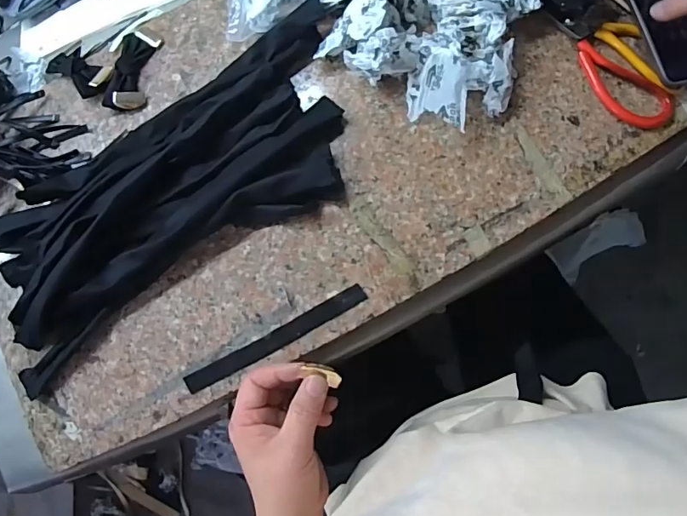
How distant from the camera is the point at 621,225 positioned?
103.6 cm

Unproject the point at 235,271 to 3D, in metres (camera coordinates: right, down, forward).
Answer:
(-0.083, 0.012, 0.399)

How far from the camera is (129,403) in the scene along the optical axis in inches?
15.27

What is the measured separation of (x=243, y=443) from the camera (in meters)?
0.337

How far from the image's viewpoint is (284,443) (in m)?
0.323

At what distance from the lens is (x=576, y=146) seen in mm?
397

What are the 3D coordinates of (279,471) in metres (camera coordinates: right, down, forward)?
(-0.044, 0.138, 0.318)

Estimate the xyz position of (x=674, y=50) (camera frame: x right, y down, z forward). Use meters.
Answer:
(0.298, -0.181, 0.377)

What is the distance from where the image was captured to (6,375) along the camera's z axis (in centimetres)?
39.8

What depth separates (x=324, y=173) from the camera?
1.269ft

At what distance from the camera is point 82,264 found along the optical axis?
1.201 feet

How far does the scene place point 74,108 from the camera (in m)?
0.433
